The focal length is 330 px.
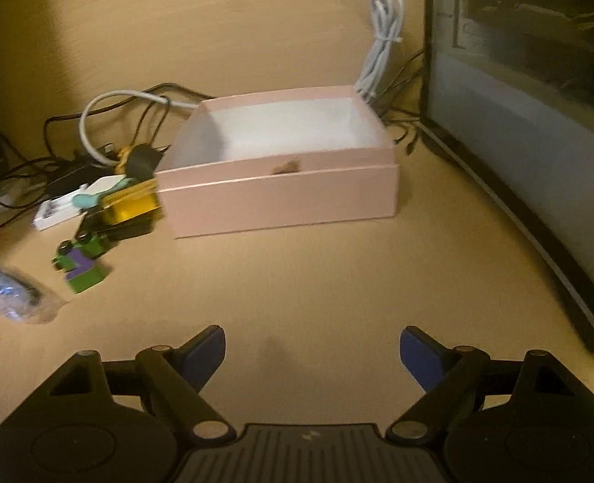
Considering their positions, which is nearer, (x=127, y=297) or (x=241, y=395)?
(x=241, y=395)

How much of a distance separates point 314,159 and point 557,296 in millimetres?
227

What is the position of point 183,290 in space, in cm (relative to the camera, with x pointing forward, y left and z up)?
(25.6, 8.9, -3.8)

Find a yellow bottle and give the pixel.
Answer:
(132, 210)

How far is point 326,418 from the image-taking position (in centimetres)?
17.3

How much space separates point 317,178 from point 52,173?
405 mm

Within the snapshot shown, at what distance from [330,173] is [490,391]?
0.713ft

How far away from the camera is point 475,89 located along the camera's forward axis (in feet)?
0.91

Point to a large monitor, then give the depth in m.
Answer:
(556,148), 0.191 m

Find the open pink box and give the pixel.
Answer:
(284,198)

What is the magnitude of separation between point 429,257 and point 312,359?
0.418 ft

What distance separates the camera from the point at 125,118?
436 mm

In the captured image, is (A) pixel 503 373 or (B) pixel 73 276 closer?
(A) pixel 503 373

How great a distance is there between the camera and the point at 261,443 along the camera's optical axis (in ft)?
0.17

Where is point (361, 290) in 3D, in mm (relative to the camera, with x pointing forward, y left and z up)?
(242, -47, -35)

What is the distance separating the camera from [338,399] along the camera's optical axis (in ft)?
0.59

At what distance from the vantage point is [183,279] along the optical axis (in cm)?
26.6

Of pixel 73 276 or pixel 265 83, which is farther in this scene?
pixel 265 83

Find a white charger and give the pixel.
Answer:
(57, 212)

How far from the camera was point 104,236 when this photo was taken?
11.67 inches

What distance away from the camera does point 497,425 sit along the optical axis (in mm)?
51

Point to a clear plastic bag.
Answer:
[12, 298]
